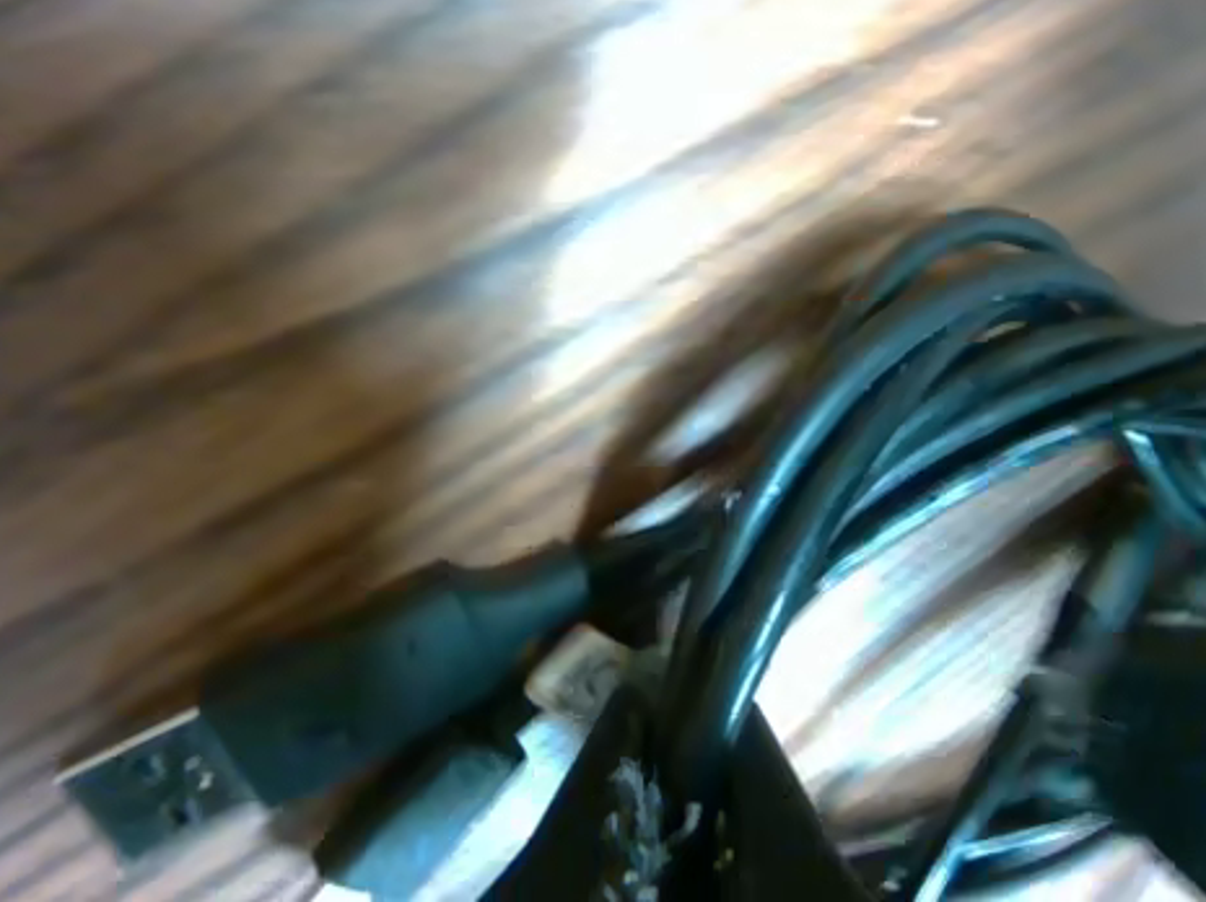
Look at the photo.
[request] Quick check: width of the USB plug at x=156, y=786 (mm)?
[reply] It measures about 13 mm.
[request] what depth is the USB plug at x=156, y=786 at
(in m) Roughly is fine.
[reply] Its depth is about 0.08 m.
